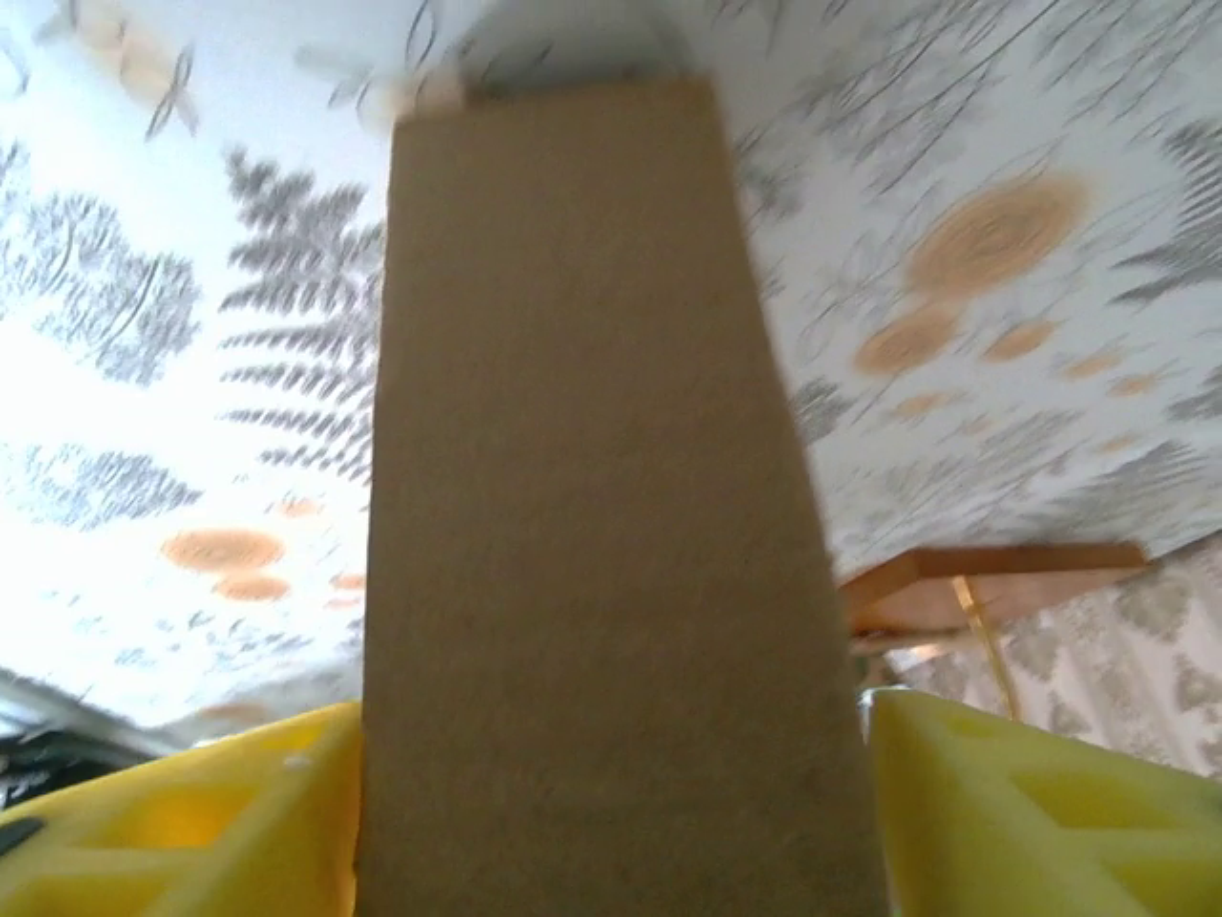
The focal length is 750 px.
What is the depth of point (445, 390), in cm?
9.2
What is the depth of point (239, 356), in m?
0.17
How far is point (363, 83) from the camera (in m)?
0.11
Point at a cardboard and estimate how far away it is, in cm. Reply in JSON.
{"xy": [613, 726], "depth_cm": 7.6}
